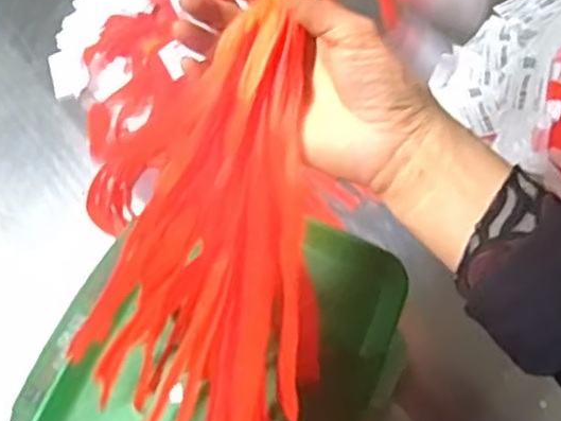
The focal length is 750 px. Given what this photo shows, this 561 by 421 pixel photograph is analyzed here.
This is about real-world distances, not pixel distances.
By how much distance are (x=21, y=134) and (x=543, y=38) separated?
56.8cm

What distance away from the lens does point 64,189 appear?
0.82 metres

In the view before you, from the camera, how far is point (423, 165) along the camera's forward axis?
40.0 centimetres

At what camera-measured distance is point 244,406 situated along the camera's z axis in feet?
1.58

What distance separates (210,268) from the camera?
1.522 feet

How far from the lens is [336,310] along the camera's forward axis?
0.60 metres

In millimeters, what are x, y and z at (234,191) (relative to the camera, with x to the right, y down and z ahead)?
(-26, -12, 439)

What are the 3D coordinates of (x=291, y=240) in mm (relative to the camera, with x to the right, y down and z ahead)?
(6, 16, 436)

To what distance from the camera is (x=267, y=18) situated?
41.0 centimetres

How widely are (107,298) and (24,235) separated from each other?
331 millimetres

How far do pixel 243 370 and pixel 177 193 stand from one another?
11.7cm

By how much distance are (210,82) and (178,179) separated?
0.202 feet

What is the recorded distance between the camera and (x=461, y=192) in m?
0.40

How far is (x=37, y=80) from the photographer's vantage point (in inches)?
33.69

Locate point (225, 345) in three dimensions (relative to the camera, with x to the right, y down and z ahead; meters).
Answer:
(-0.034, 0.081, 0.476)

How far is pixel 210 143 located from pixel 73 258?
41.6 cm

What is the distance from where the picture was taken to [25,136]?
839 millimetres
